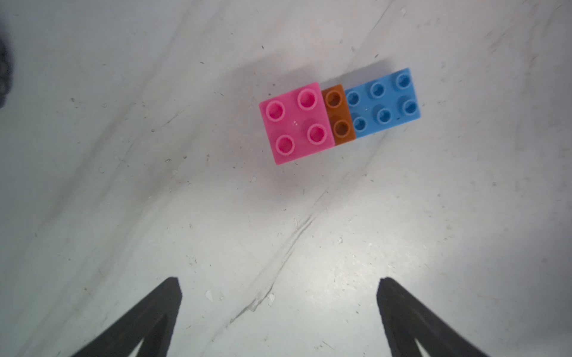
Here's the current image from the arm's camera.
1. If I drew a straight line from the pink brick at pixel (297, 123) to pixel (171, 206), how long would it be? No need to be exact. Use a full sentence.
Pixel (171, 206) lies at a distance from the pink brick at pixel (297, 123) of about 14 centimetres.
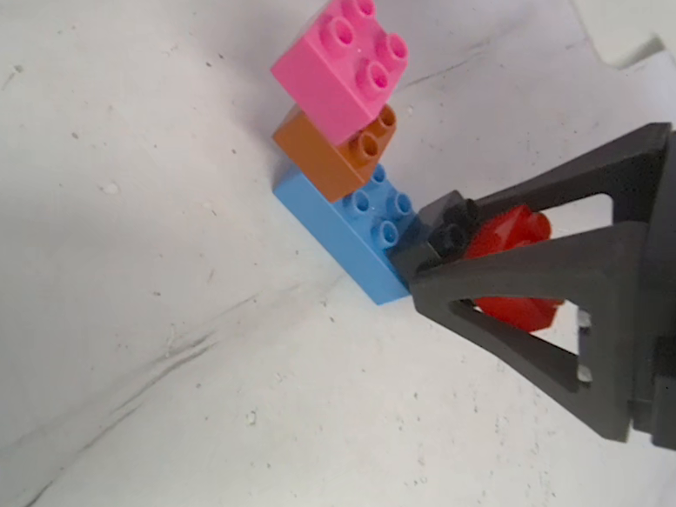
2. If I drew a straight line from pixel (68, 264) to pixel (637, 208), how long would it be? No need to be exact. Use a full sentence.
Pixel (637, 208) lies at a distance from pixel (68, 264) of about 19 centimetres.
